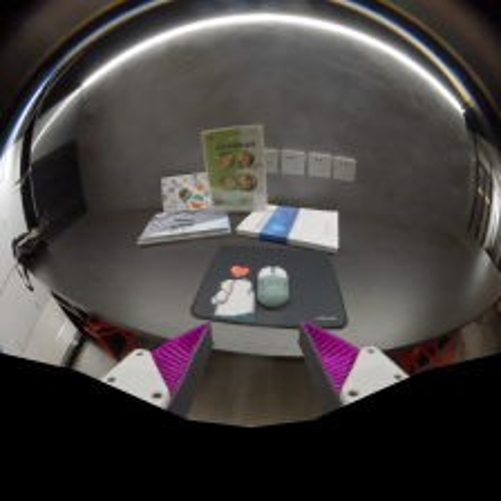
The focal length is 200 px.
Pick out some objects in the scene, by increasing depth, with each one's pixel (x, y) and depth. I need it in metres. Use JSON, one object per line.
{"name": "green computer mouse", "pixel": [273, 289], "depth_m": 0.357}
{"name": "black mouse pad", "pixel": [227, 294], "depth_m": 0.379}
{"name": "white book with blue band", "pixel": [316, 229], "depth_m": 0.569}
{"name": "green menu sign", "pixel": [235, 166], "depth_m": 0.631}
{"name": "white wall socket", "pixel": [345, 168], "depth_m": 0.640}
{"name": "gray magazine", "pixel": [200, 222], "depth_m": 0.642}
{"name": "white wall socket", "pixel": [318, 164], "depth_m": 0.649}
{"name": "white wall socket", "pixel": [294, 162], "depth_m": 0.660}
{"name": "white wall socket", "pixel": [269, 155], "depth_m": 0.661}
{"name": "white illustrated card", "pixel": [180, 191], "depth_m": 0.730}

